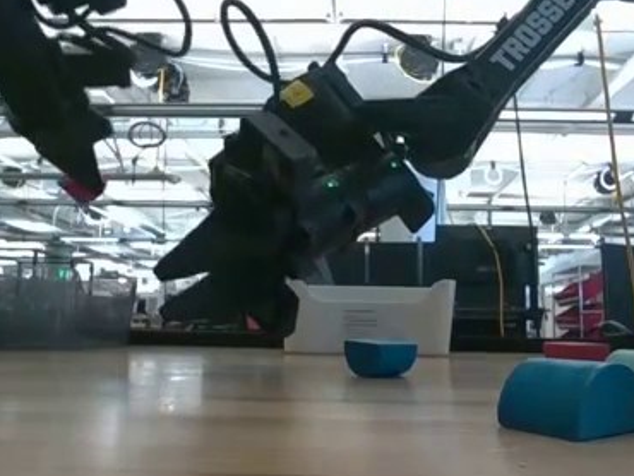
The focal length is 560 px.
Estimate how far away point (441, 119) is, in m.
0.40
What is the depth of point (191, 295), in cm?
37.9
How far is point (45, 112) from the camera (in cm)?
48.4
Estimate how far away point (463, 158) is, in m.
0.43
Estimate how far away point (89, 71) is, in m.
0.49
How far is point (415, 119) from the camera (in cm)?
40.0
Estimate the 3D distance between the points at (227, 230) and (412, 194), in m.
0.15
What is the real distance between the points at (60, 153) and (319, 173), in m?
0.21
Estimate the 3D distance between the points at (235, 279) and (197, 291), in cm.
2.9
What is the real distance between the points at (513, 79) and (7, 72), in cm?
40.6
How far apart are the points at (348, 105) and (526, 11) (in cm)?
15.2
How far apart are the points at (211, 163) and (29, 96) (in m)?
0.19
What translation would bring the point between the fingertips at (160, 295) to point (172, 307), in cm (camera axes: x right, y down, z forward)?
0.2, 0.9, 1.7
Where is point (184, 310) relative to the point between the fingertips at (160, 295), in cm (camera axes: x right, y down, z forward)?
1.0, 1.1, 1.7
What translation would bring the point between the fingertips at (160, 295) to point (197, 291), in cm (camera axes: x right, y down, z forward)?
1.6, -0.1, 3.0
